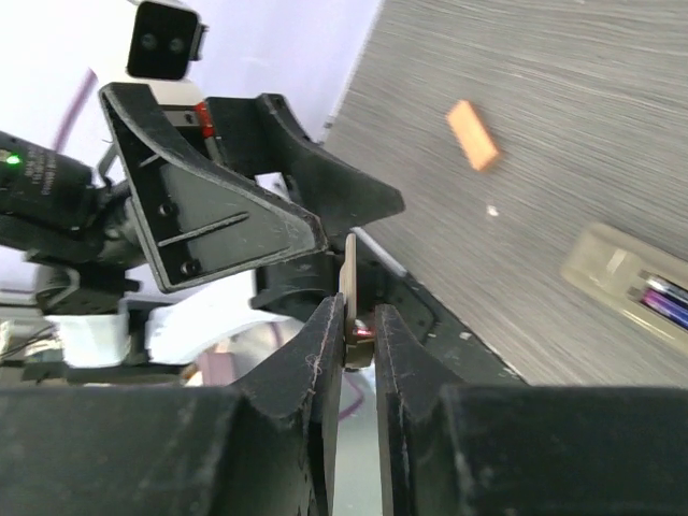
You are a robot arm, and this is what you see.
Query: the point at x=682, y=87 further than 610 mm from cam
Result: No
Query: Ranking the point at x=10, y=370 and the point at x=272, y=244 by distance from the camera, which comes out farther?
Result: Looks like the point at x=10, y=370.
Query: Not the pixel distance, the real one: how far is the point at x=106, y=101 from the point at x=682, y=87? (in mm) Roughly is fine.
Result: Just about 356 mm.
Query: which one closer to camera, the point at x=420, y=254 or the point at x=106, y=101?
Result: The point at x=106, y=101.
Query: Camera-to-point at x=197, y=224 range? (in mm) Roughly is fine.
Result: Its depth is about 228 mm.
